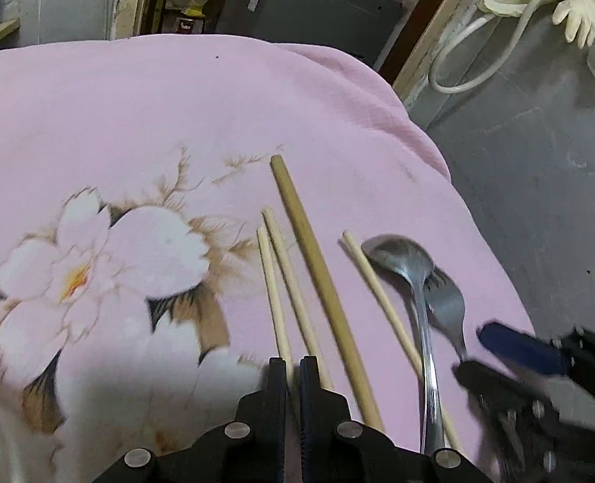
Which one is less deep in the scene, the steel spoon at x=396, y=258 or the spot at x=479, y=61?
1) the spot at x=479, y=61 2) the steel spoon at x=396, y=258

2

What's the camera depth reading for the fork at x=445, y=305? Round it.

6 in

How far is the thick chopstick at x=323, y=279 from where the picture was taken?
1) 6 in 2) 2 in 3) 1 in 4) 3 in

1

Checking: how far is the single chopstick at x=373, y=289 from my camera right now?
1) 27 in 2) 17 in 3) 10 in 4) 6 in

4

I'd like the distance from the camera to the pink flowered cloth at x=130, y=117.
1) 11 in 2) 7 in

2

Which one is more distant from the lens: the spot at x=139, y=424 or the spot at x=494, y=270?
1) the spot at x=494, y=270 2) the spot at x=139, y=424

1

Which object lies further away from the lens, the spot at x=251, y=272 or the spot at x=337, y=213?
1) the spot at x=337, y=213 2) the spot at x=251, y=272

1

